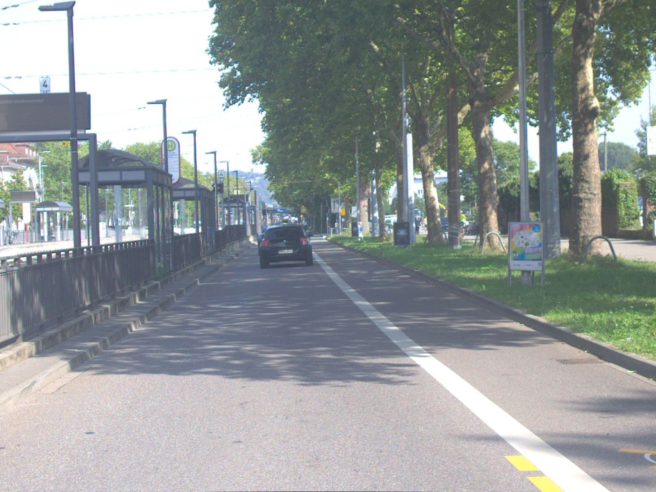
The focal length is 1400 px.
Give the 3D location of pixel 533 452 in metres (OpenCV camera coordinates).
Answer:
(1.35, 1.35, 9.30)

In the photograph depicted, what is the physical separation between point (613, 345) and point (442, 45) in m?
31.5

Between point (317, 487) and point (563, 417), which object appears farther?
point (563, 417)

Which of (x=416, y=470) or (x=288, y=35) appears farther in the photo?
(x=288, y=35)

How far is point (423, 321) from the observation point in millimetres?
20991

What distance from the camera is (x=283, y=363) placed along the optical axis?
50.2 feet

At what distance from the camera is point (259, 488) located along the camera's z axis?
8.13 metres

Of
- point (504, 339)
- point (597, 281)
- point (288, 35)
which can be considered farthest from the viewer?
point (288, 35)

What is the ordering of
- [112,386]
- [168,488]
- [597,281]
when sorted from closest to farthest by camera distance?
1. [168,488]
2. [112,386]
3. [597,281]

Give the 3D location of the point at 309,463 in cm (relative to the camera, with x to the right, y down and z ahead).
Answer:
(-12, 137, 890)

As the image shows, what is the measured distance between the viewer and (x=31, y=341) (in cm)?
1541

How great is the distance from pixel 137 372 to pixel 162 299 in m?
12.8

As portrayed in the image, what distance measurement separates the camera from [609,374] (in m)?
13.7

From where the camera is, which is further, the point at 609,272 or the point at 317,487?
the point at 609,272

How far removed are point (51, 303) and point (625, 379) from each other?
6984 millimetres

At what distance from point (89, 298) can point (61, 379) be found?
6.12 meters

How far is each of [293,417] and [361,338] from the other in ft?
24.0

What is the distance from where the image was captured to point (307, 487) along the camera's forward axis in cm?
822

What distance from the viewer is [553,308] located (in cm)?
2066

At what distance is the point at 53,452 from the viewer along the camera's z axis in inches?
376

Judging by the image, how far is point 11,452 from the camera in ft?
30.8

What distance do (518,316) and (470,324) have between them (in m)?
1.39

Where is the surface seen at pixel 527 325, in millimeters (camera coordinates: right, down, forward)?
(2761, 1090, 19489)
